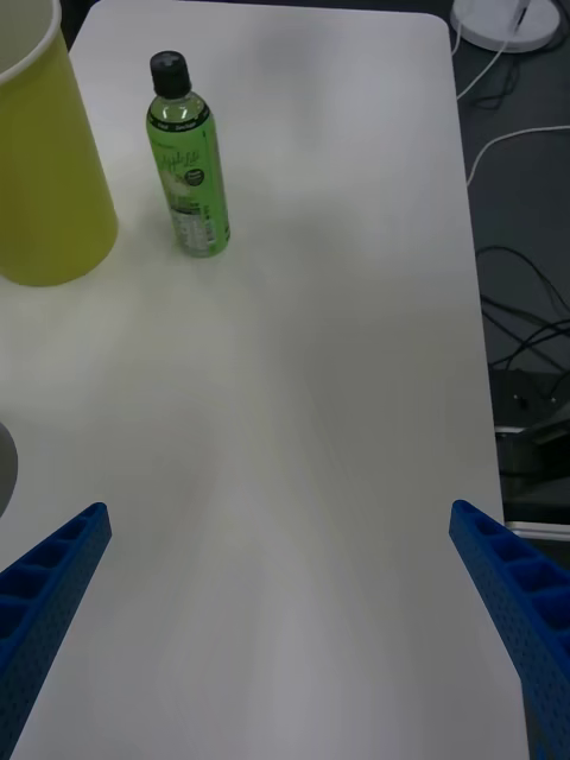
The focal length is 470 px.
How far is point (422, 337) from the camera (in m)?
0.489
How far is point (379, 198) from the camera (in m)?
0.580
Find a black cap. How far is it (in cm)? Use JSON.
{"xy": [169, 73], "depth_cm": 37.1}
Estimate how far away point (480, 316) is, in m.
0.500
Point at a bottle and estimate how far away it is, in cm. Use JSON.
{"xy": [183, 138], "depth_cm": 40.4}
